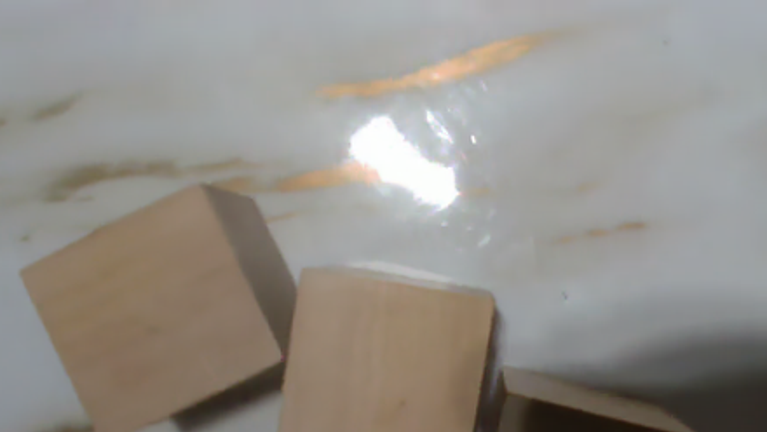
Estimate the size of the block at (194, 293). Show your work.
Actual size ≈ 6.4 cm
Opposite edges: (60, 357), (280, 254)
Size in pixels = √((280 − 60)² + (357 − 254)²) = 243 px
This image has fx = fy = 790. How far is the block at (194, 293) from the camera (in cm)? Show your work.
Distance from the camera = focal length × actual size ÷ size in pixels = 790 × 6.4 ÷ 243 = 20.8 cm
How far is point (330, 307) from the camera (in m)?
0.191
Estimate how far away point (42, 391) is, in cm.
24.5
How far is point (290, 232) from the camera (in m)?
0.240
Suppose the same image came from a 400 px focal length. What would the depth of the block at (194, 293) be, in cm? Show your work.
Distance from the camera = focal length × actual size ÷ size in pixels = 400 × 6.4 ÷ 243 = 10.5 cm
